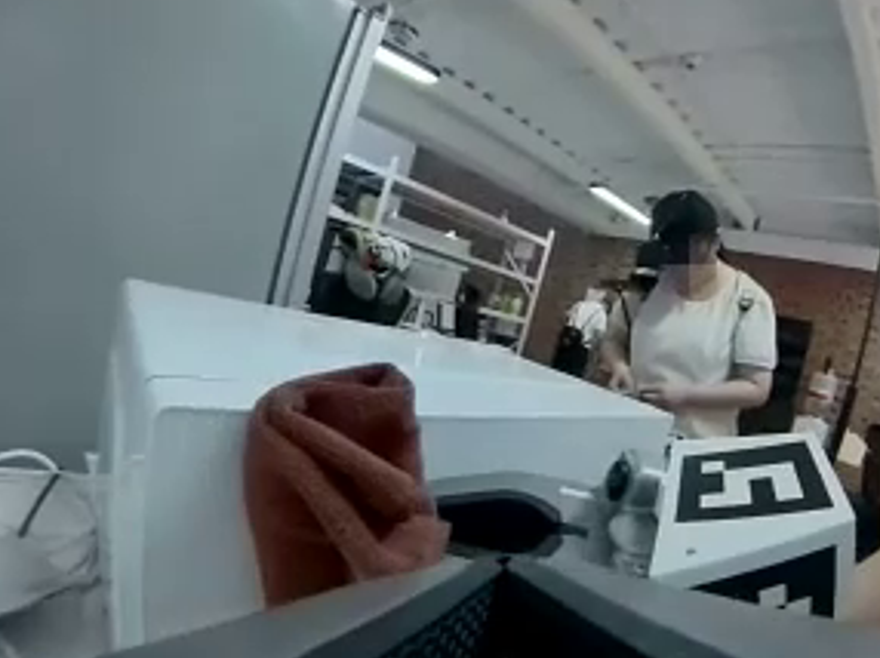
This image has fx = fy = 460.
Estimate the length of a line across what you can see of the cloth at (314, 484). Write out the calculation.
Actual span ~ 6.7 cm
Edge pixels: (245, 502), (418, 459)
Span in pixels = sqrt((418 - 245)**2 + (502 - 459)**2) = 178 px
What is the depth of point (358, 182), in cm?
359.8
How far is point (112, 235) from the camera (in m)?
0.471
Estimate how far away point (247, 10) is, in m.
0.517
